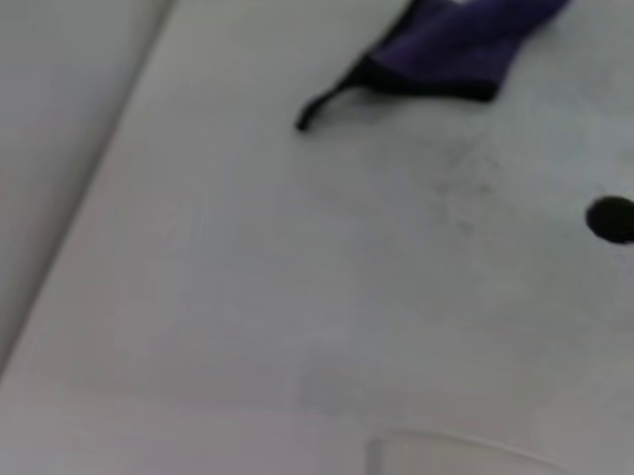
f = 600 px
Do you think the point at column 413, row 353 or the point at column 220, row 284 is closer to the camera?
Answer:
the point at column 413, row 353
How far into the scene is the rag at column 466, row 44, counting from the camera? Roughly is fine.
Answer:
17 inches
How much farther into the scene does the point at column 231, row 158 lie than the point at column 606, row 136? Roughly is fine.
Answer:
3 inches
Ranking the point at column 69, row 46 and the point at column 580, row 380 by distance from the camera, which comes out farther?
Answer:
the point at column 69, row 46
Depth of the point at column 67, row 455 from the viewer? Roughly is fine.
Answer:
14 inches
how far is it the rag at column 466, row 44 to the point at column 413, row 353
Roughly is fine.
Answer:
9 inches
